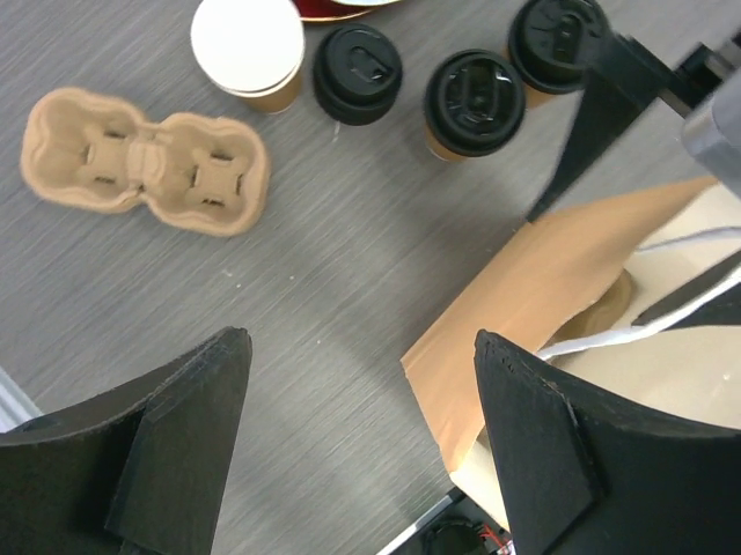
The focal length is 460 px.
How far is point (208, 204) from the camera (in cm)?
44.4
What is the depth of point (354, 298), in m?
0.479
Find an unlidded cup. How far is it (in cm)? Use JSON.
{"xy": [248, 43], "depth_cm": 36.5}
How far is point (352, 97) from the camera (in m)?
0.429
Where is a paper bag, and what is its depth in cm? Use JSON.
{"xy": [562, 260], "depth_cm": 29.1}
